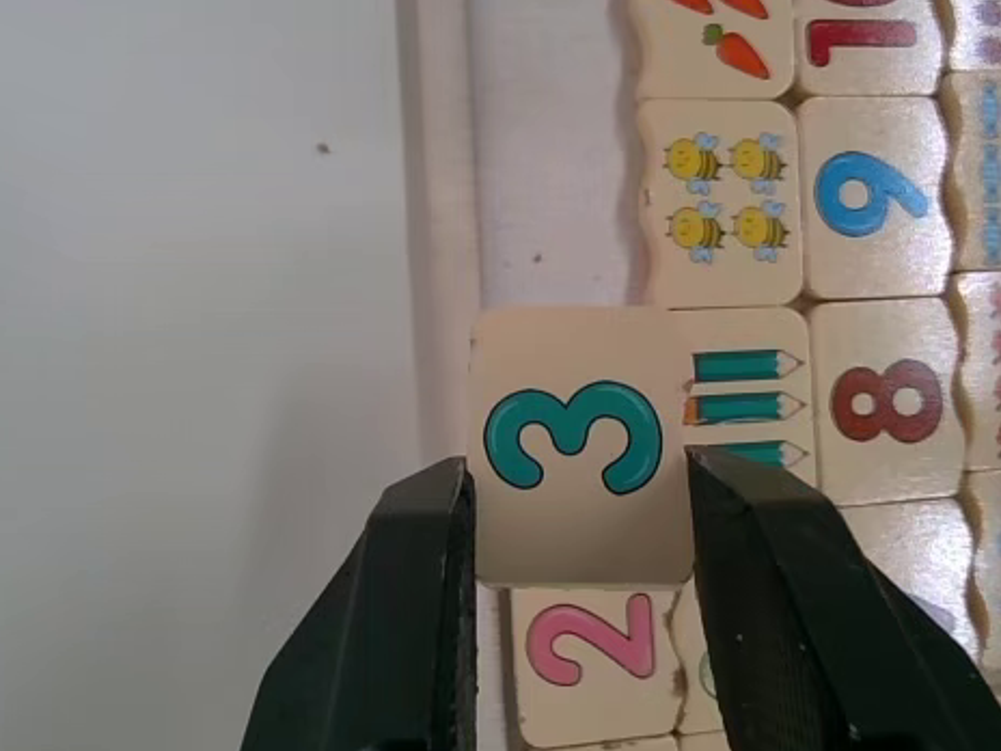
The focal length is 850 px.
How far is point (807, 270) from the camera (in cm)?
14.6
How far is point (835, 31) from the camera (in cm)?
14.7
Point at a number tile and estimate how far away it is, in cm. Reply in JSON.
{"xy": [876, 225], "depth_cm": 14.8}
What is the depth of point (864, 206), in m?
0.15
